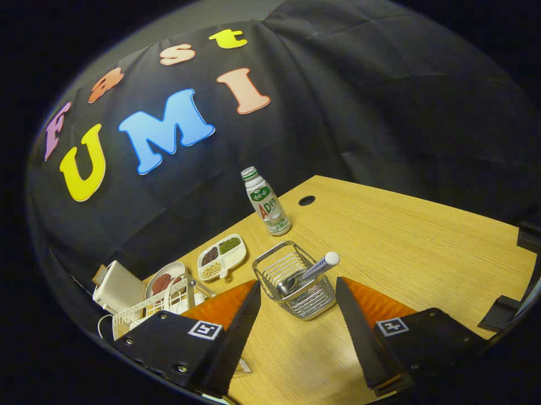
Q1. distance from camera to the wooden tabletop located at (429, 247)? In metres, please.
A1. 0.193 metres

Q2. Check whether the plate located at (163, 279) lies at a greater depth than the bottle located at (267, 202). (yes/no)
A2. yes

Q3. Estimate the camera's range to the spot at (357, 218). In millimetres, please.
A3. 363 millimetres

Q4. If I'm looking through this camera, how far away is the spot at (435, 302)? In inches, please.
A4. 4.5 inches

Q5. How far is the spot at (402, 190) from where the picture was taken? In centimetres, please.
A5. 62.9 centimetres

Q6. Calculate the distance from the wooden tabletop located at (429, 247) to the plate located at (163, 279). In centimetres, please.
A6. 67.3 centimetres

